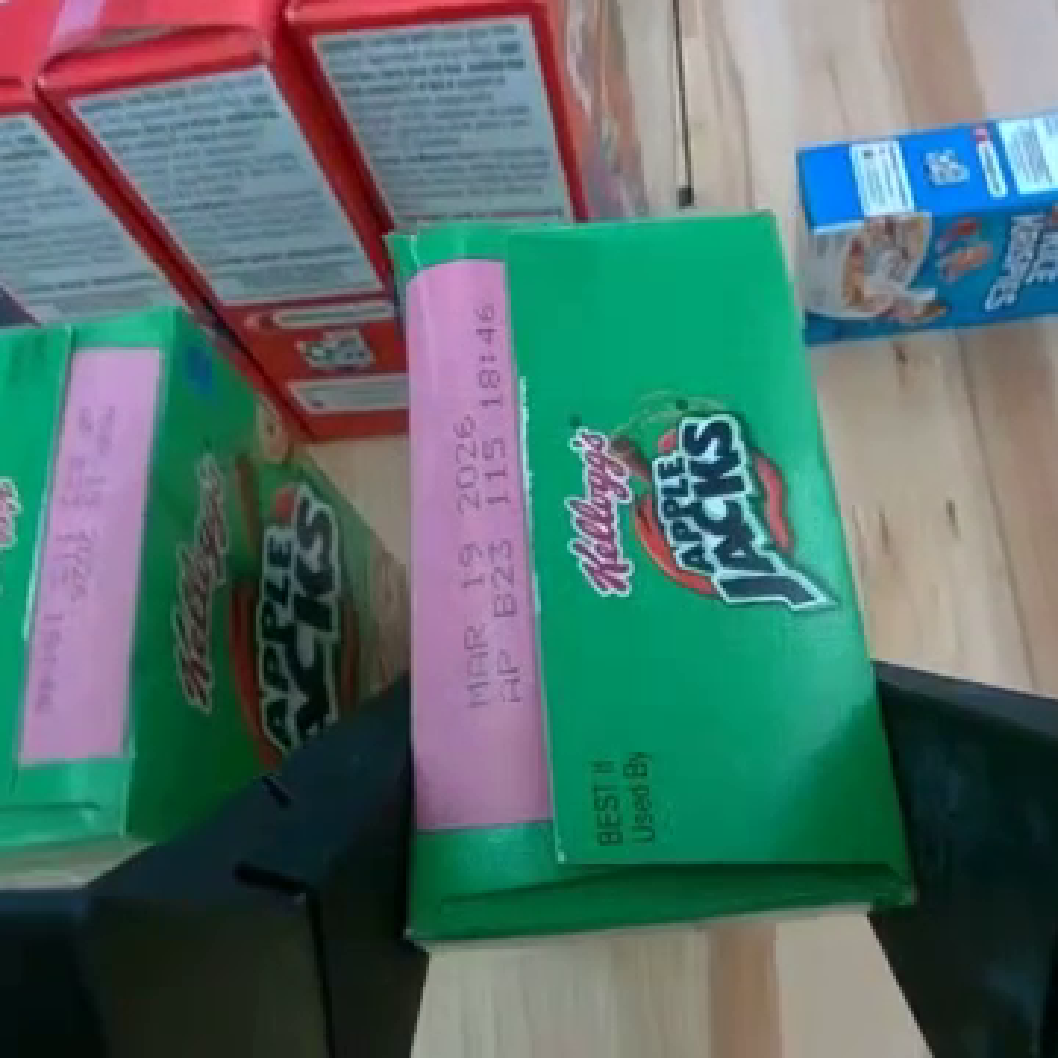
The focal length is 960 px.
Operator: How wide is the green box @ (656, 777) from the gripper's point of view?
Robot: ~4.1 centimeters.
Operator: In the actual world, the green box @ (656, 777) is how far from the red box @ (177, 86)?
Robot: ~14.6 centimeters.
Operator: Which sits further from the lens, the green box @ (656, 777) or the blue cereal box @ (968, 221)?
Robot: The blue cereal box.
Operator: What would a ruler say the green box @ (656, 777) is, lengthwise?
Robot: ~7.2 centimeters.
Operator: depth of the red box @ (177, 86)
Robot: ~16.1 centimeters.
